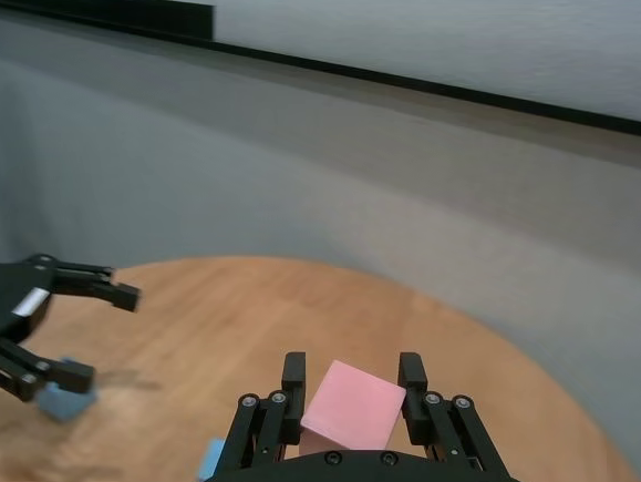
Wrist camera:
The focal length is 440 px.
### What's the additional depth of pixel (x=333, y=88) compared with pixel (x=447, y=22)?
11.7 cm.

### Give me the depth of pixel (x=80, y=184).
105.2 cm.

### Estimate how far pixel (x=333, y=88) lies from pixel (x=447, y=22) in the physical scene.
16.1 cm.

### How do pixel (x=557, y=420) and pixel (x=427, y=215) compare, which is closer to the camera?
Pixel (x=557, y=420).

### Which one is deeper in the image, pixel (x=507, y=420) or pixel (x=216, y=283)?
Pixel (x=216, y=283).

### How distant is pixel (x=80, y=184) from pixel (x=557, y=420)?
107.8 cm.

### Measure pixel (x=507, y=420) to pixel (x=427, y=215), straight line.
24.0 cm.

